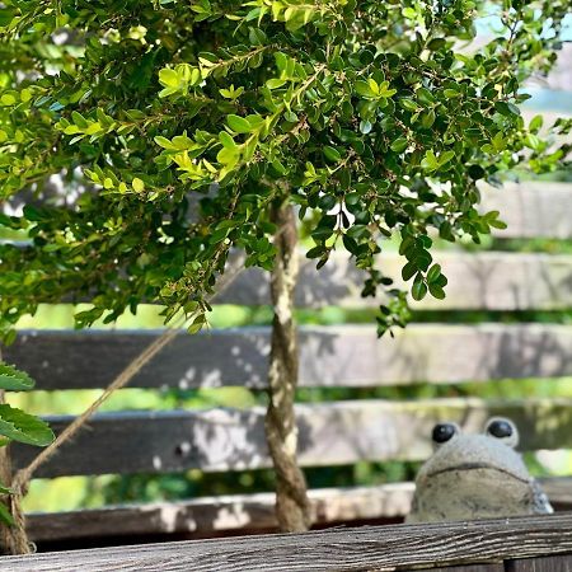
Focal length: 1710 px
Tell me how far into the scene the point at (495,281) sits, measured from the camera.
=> 2.68 metres.
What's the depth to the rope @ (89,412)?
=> 1.87 metres.
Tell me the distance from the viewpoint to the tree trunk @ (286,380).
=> 2.11 metres.
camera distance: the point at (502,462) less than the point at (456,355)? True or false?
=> True.
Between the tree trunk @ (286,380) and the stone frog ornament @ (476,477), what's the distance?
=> 0.26 metres.
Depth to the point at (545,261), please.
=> 2.72 metres.
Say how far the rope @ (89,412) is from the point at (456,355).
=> 0.91 metres.
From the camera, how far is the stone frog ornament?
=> 2.06 metres.
